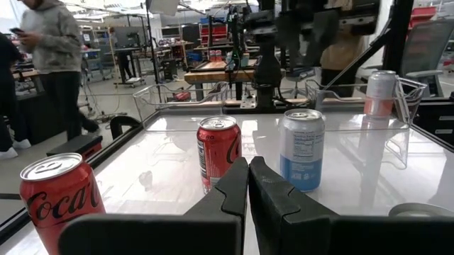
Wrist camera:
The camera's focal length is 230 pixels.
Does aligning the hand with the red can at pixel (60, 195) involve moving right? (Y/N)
N
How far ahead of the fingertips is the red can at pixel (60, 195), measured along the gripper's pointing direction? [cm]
9
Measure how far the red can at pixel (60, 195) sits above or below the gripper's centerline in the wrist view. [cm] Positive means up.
-9
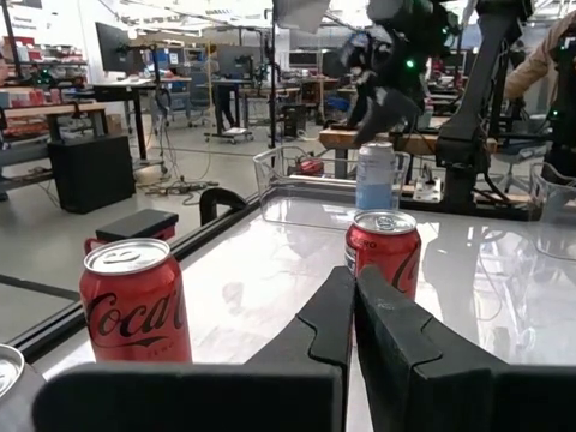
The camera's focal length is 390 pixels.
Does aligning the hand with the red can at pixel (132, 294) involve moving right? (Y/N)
N
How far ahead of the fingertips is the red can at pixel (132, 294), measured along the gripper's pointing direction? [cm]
12
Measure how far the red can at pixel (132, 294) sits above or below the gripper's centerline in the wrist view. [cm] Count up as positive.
-8
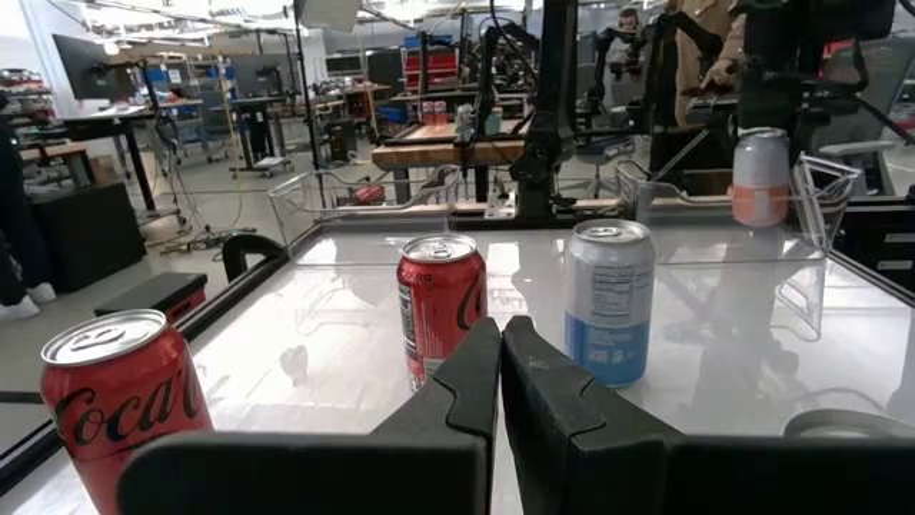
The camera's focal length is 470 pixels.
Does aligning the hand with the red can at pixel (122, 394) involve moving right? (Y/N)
N
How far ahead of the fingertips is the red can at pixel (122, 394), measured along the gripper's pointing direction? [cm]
9
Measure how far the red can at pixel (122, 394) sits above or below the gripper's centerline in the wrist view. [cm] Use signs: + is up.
-8
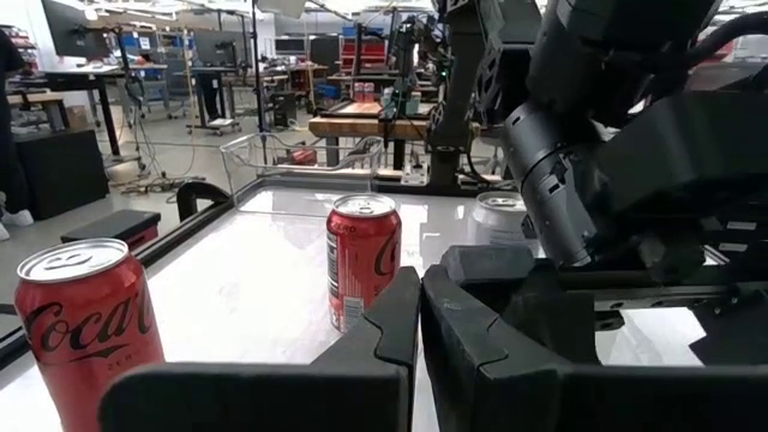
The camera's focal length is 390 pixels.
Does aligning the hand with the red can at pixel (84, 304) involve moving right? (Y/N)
N
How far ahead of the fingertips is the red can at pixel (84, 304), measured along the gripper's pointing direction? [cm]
9
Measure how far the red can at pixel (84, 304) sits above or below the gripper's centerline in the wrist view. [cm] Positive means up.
-7
